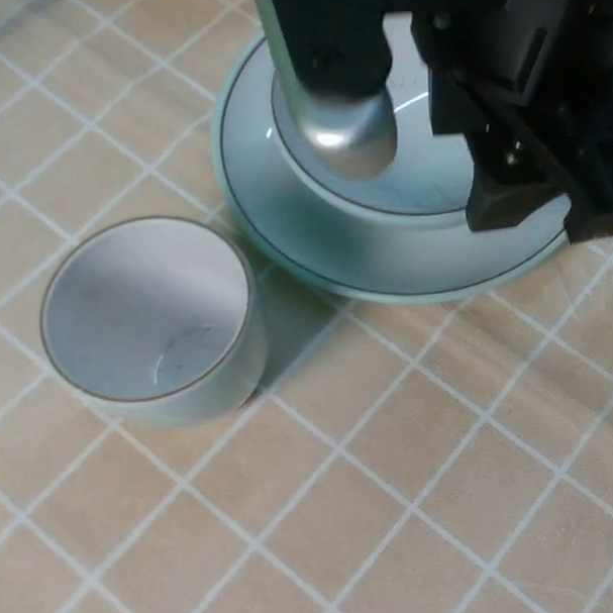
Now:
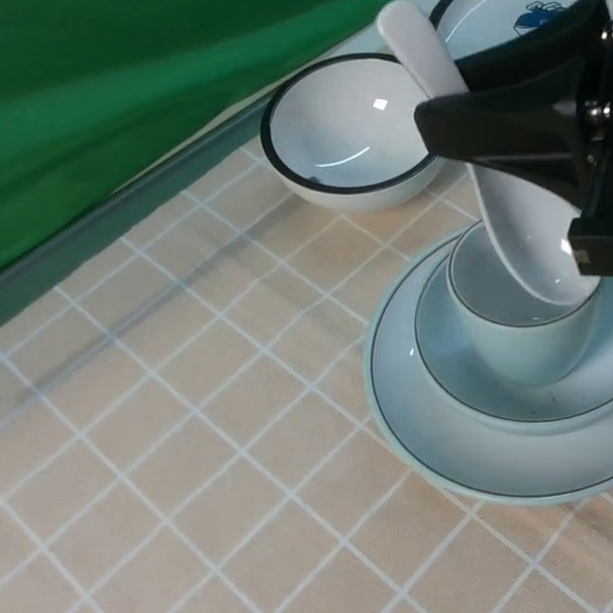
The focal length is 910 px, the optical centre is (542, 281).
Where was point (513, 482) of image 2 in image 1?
[390, 278]
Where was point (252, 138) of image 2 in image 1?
out of view
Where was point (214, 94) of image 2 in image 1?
out of view
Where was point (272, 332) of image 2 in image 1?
[100, 104]
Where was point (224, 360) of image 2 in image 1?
[43, 135]
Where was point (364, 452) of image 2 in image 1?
hidden
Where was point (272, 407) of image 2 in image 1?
[105, 192]
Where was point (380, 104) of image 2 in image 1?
out of view
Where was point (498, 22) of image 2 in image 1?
out of view
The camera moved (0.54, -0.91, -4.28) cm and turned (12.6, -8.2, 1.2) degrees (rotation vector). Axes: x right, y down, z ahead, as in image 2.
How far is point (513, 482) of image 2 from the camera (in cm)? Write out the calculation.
Same point in image 1: (390, 278)
Lens distortion: small
Corrected for the turn = (390, 278) rotated by (-12.6, 8.2, -1.2) degrees = (522, 482)
Disparity in x = 522 - 513 = 9 px, too small to triangulate
Depth by eye: about 43.3 cm
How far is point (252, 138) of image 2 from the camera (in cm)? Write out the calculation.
Same point in image 1: out of view, so can't triangulate
Depth by eye: about 61.7 cm
